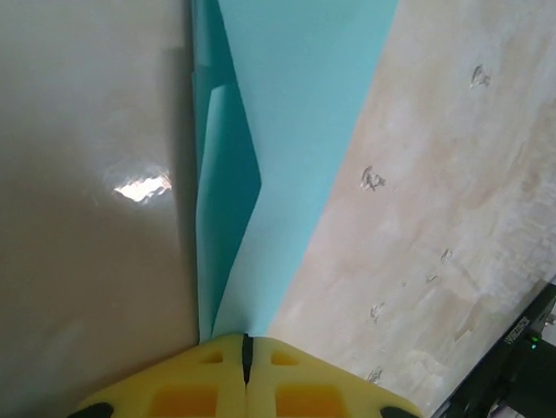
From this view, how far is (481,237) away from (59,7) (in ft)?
0.636

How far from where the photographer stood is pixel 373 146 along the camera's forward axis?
0.103 meters

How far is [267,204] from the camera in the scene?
0.080 m

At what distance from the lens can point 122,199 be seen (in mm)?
60

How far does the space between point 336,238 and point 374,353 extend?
70 mm

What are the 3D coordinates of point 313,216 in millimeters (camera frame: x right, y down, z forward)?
(7, 1, 93)

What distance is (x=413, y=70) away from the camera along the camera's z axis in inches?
4.06

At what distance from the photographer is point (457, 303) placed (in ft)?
0.697

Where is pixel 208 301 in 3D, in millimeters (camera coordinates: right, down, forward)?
(-13, 17, 81)

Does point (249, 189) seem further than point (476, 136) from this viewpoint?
No

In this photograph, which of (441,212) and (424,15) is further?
(441,212)

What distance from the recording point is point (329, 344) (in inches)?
5.05

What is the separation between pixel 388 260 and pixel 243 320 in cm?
6.1

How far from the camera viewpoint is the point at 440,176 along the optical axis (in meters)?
0.138

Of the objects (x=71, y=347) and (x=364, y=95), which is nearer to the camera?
(x=71, y=347)

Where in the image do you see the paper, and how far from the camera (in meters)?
(306, 78), 0.075 meters

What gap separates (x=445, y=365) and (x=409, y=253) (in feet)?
0.446

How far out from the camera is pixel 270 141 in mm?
75
